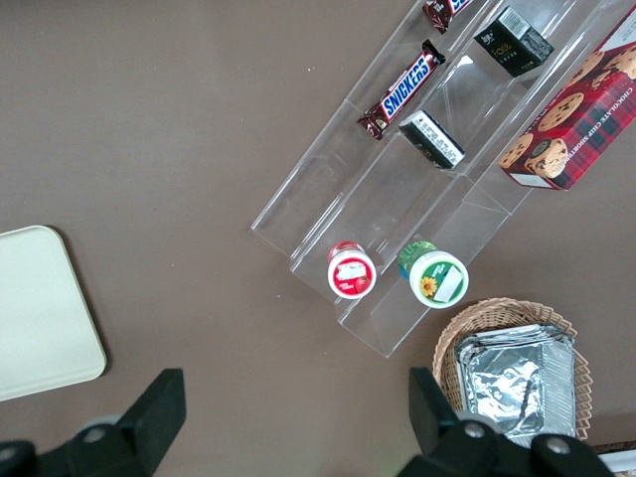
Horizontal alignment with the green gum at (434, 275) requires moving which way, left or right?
right
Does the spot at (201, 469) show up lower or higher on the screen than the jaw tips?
lower
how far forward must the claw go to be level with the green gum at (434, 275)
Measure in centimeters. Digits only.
21.5
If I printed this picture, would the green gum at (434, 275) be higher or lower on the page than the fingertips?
higher
